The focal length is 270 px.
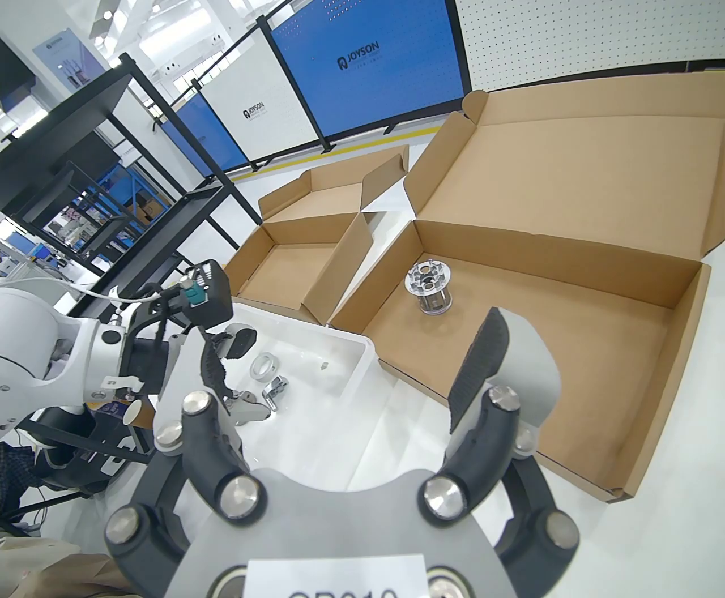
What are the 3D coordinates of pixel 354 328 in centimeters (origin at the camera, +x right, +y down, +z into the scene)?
(-0.6, 4.9, 38.9)

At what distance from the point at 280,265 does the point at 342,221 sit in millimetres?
201

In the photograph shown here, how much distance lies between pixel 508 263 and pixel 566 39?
1487mm

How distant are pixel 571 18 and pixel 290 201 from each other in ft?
4.770

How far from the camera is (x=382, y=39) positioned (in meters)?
1.505

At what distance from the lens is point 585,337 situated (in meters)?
0.264

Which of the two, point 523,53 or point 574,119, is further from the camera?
point 523,53

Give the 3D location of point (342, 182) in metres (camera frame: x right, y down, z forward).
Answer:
(-0.041, -0.286, 0.691)

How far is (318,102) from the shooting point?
206.1 centimetres

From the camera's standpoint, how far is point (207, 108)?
271.9 centimetres

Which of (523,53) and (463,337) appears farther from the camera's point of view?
(523,53)

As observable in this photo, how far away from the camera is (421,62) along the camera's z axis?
58.47 inches

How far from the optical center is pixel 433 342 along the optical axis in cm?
34.2

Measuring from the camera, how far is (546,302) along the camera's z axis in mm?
304

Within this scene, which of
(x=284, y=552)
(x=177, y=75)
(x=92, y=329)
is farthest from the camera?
(x=177, y=75)

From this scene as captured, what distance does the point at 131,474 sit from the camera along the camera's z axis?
1.039 m

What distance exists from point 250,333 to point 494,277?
332 millimetres

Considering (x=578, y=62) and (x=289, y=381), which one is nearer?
(x=289, y=381)

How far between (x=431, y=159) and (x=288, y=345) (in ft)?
1.199

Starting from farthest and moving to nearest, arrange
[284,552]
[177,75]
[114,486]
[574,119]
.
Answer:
[177,75], [114,486], [574,119], [284,552]

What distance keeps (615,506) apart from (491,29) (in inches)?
68.62

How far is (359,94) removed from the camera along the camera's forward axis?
72.57 inches

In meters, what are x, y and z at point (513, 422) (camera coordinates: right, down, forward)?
(0.041, 0.034, 0.071)
